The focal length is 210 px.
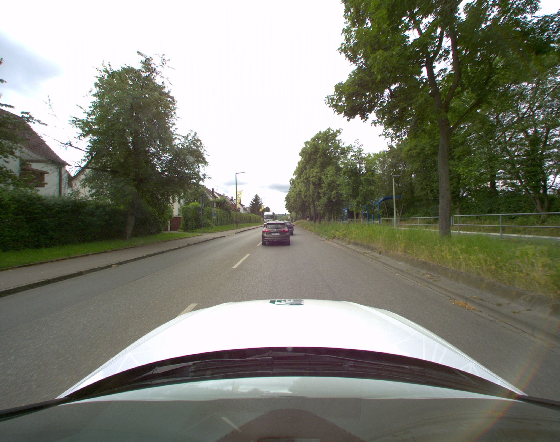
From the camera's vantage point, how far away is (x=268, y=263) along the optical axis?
24.7ft

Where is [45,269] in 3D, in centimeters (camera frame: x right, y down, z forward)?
(-793, 164, 696)

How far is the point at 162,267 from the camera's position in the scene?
7.24 metres

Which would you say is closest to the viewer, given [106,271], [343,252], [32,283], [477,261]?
[477,261]

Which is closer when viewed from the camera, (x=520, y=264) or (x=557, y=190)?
(x=520, y=264)

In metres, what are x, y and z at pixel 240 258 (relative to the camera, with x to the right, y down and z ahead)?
(-1.78, 1.57, 8.57)

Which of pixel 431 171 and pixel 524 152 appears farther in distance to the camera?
pixel 431 171

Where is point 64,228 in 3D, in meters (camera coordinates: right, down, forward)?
(-12.44, 0.51, 11.86)

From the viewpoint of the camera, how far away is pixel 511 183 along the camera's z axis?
1855 cm

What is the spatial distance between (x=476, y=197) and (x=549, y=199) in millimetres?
5371

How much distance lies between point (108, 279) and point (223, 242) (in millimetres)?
10254

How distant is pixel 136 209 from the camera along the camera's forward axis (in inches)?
592

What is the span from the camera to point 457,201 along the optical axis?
24.5 metres

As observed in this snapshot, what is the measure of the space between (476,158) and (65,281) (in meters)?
29.6

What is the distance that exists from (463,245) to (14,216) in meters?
17.4

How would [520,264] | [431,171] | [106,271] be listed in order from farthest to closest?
[431,171]
[106,271]
[520,264]

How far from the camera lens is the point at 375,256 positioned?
790 centimetres

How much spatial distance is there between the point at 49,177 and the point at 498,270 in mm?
30922

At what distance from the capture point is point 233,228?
37.2m

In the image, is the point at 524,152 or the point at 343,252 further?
the point at 524,152

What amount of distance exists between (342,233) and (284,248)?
4251 millimetres

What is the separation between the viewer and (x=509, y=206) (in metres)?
19.0

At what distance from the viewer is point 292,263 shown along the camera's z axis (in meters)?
7.46
